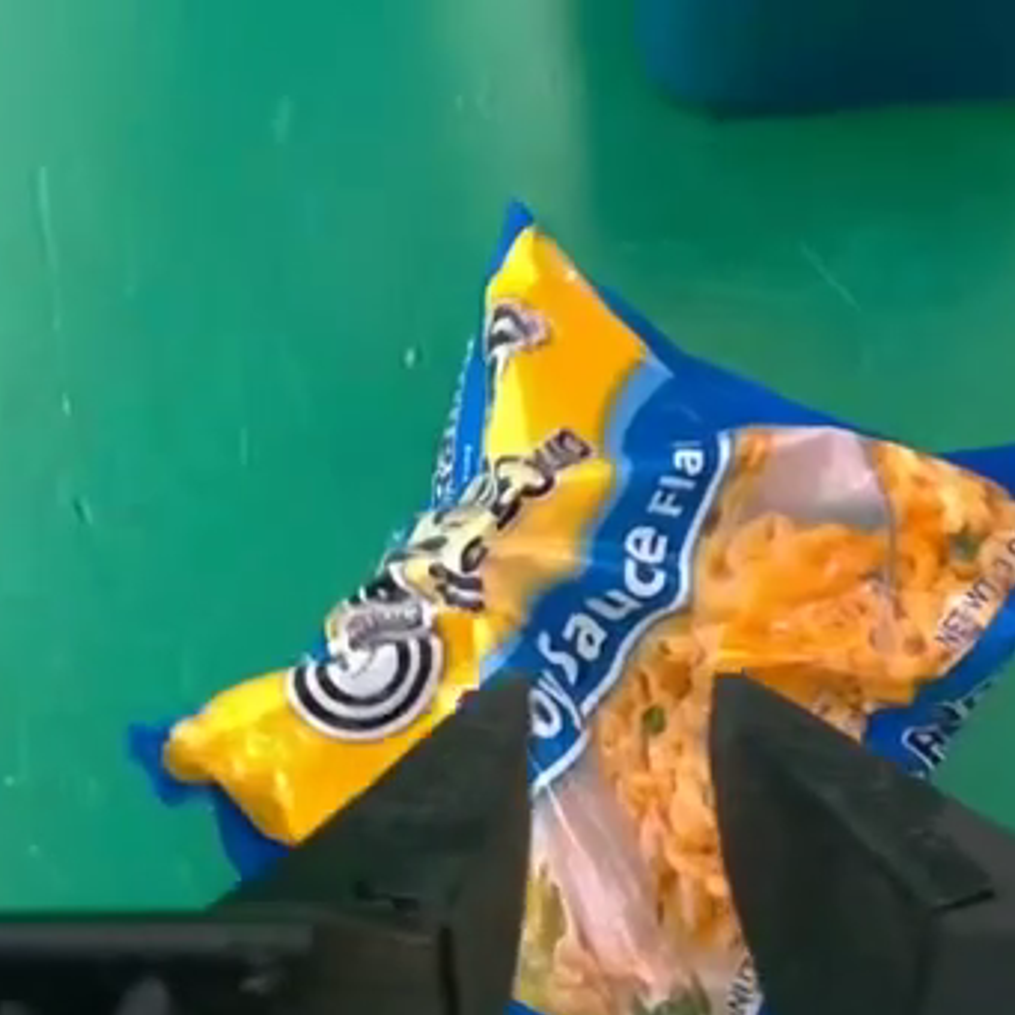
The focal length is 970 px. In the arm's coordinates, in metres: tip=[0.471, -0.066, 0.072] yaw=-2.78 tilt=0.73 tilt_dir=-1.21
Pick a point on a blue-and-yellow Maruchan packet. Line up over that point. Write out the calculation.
Blue-and-yellow Maruchan packet: pixel (558, 567)
Where the gripper would land: (607, 757)
Error right in the picture ≈ -0.007 m
Error up in the picture ≈ 0.028 m
Picture right, in the arm's axes = (cos(yaw), sin(yaw)) = (cos(-2.78), sin(-2.78)) = (-0.935, -0.354)
Picture up, in the arm's axes = (-sin(yaw), cos(yaw)) = (0.354, -0.935)
Move = error right · picture right + error up · picture up = -0.007 · (-0.935, -0.354) + 0.028 · (0.354, -0.935) = (0.016, -0.024) m
Goal = tip + move = (0.471, -0.066) + (0.016, -0.024) = (0.487, -0.090) m
Distance to move = √(0.016² + (-0.024)²) = 0.029 m
Lined up to begin with (within 0.02 m)? 0.029 ≥ 0.02, so no
